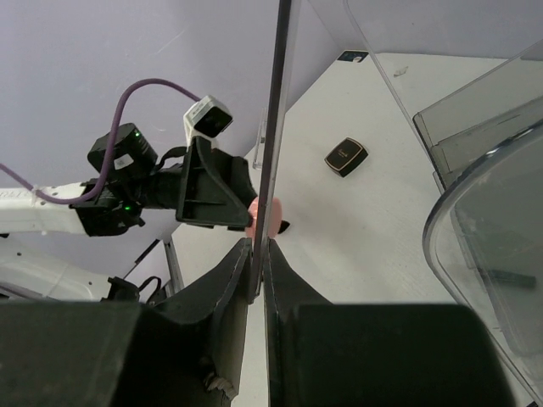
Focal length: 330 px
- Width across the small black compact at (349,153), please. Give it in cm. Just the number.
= 6.7
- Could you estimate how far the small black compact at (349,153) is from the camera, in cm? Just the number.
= 60.3
